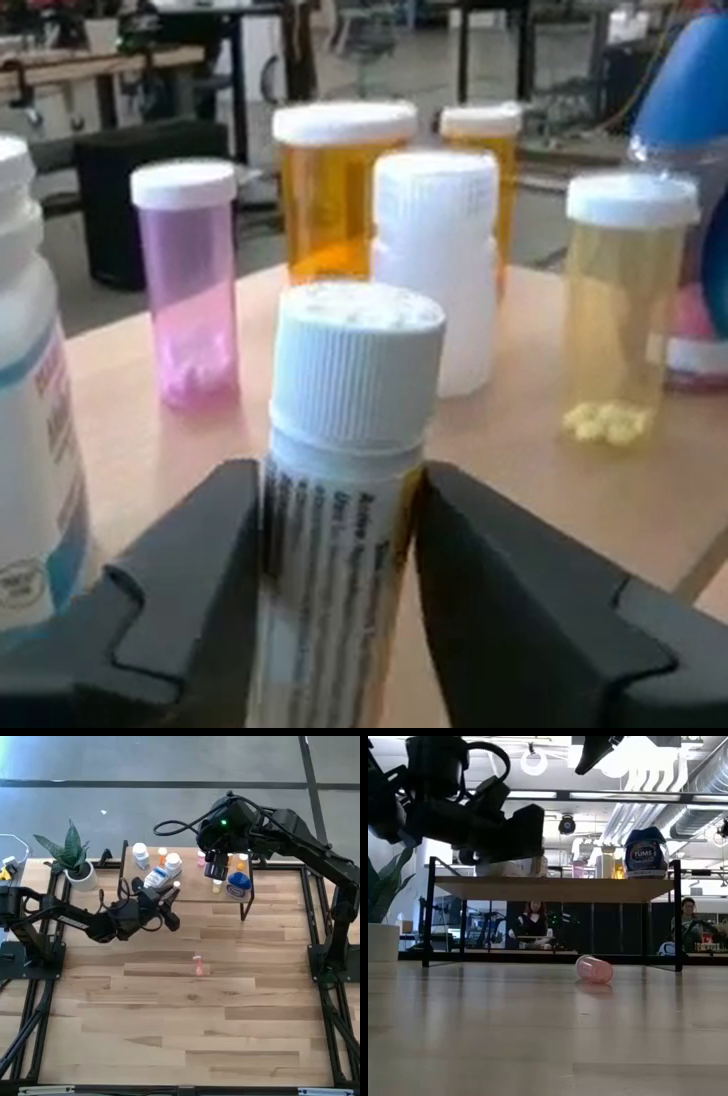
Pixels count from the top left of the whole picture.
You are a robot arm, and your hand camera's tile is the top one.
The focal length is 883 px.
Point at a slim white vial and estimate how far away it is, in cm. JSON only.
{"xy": [327, 547], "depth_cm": 9.9}
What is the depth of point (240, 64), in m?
3.755
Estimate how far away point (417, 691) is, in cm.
13.9
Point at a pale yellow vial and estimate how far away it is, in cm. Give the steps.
Position in the image: (620, 304)
Edge pixels: (623, 447), (632, 170)
Apparent size = √((632 − 623)² + (447 − 170)²) = 277 px
True size ≈ 6.4 cm
Depth = focal length × true size ÷ apparent size = 883 × 6.4 ÷ 277 = 20.4 cm
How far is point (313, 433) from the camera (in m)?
0.096
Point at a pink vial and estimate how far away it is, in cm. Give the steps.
Position in the image: (188, 276)
Edge pixels: (147, 284), (234, 284)
Apparent size = 234 − 147 = 87 px
True size ≈ 2.3 cm
Depth = focal length × true size ÷ apparent size = 883 × 2.3 ÷ 87 = 23.3 cm
